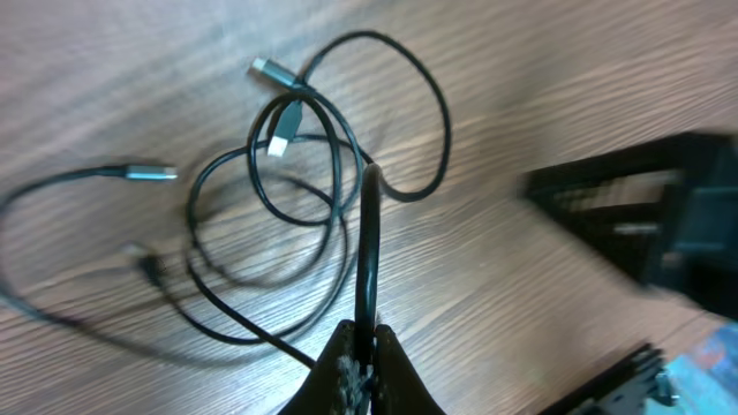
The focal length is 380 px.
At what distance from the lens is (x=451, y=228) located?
34.9 cm

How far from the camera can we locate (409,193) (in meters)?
0.33

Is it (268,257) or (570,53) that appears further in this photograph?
(570,53)

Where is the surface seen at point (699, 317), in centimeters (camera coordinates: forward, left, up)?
(53.1, -47.2, -15.7)

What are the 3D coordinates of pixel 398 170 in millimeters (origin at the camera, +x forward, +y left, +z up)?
(317, -24, 32)

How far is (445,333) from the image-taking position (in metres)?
0.38

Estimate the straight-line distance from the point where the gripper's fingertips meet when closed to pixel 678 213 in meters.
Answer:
0.13

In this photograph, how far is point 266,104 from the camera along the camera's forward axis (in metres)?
0.27

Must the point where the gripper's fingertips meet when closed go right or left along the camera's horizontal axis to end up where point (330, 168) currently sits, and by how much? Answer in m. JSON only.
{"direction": "left", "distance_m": 0.031}

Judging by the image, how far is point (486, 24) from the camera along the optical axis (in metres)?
0.32

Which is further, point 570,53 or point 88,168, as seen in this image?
point 570,53

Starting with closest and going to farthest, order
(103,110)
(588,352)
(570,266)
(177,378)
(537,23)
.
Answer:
1. (103,110)
2. (177,378)
3. (537,23)
4. (570,266)
5. (588,352)

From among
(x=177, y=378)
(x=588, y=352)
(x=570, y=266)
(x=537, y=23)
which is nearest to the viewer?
(x=177, y=378)

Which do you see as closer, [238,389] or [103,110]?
[103,110]

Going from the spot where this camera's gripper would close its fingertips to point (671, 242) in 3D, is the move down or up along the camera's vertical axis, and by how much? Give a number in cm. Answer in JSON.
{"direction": "up", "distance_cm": 2.0}

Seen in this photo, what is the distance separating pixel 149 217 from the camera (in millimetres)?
259

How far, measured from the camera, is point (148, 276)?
26.7 centimetres

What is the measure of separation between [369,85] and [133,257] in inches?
8.42

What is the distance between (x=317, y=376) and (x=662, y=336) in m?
0.62

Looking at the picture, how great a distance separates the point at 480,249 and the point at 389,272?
0.319ft

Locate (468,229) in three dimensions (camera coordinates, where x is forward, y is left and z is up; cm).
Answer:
(35.7, -9.4, -2.0)

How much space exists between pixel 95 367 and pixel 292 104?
23.8cm

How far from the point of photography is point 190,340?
287 mm

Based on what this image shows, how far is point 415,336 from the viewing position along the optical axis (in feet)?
1.19

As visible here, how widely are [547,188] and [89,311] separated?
306 millimetres

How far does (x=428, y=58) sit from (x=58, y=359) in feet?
1.16

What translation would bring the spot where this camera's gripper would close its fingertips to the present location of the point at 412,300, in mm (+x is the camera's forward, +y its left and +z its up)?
(257, -40, -53)
